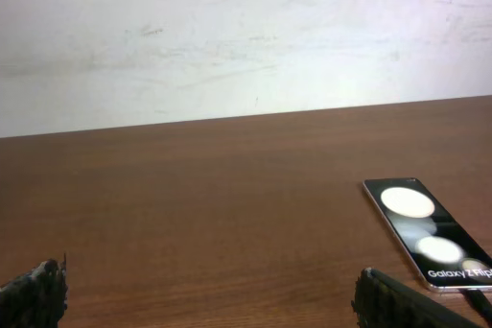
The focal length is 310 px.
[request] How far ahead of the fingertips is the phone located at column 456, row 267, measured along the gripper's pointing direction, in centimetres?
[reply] Roughly 15.2 cm ahead of the tips.
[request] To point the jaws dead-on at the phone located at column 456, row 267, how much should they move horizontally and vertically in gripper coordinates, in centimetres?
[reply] It's 22.7 cm to the right and 13.5 cm down.
